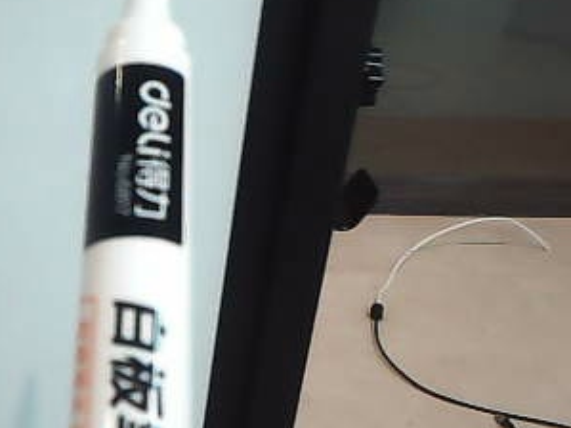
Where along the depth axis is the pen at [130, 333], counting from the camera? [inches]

approximately 3.8 inches

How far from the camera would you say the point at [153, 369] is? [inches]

approximately 3.7 inches

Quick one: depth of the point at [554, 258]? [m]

approximately 2.329 meters

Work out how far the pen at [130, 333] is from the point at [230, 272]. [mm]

approximately 250 millimeters

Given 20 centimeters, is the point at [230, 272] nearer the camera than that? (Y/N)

N

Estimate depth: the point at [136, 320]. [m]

approximately 0.097 meters

